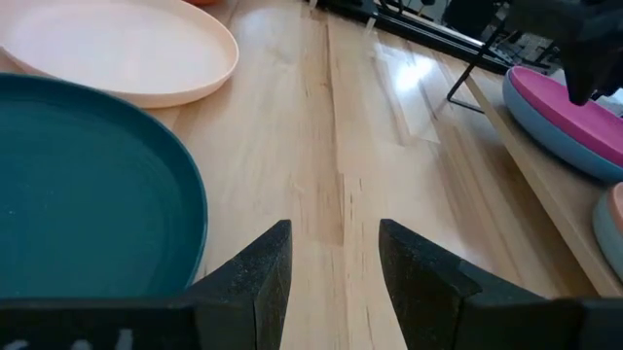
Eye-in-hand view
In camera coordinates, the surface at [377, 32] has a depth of 54.6 cm.
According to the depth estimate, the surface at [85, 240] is 16.0 cm from the camera.
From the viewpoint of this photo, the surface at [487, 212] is 30.7 cm away.
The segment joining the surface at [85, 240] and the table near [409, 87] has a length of 40.7 cm.
